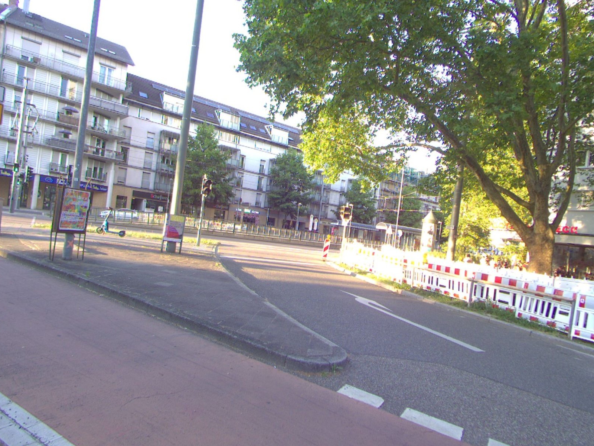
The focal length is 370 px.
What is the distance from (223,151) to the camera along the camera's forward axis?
59.1 metres

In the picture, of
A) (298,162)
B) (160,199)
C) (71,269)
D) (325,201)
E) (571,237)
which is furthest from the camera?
(325,201)

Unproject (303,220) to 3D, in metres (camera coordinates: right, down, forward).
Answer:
(1.11, -0.40, 68.09)

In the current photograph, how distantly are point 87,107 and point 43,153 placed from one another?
42.3 m

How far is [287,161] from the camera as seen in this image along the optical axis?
61078 millimetres

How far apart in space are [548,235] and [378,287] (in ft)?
27.9

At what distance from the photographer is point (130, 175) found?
51277 mm

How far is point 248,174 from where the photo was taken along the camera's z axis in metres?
61.5

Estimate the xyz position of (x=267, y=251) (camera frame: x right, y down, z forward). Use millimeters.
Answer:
(-1759, 1684, 22199)

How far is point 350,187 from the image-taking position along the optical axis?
75016 millimetres

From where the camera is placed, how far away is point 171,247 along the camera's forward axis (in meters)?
12.5

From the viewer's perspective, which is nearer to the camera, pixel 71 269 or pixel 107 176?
pixel 71 269

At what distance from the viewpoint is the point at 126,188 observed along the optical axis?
5089 centimetres

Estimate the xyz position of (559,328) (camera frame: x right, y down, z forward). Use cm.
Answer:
(592, 229, 812)

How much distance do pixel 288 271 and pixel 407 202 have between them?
6651cm

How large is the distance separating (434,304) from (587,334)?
365 cm

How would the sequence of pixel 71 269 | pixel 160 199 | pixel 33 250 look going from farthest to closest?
pixel 160 199, pixel 33 250, pixel 71 269

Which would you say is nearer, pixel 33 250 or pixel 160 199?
pixel 33 250

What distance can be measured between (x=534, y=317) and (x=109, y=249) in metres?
11.6

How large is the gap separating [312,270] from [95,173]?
41432mm

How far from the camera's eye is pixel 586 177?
78.9 ft

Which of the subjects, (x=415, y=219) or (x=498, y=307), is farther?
(x=415, y=219)

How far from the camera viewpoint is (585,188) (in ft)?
78.9
